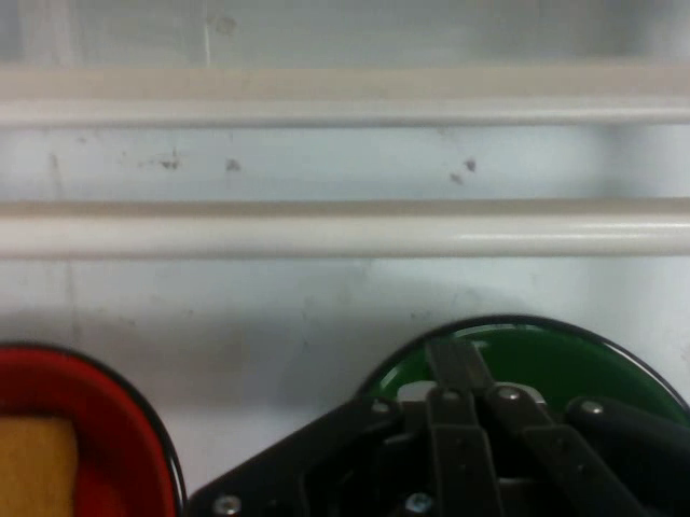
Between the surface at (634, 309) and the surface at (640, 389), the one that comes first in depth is the surface at (640, 389).
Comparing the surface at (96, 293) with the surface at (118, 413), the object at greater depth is the surface at (96, 293).
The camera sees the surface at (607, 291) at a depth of thirty-five centimetres.
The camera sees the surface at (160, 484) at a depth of twenty-five centimetres.
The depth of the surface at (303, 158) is thirty-six centimetres.
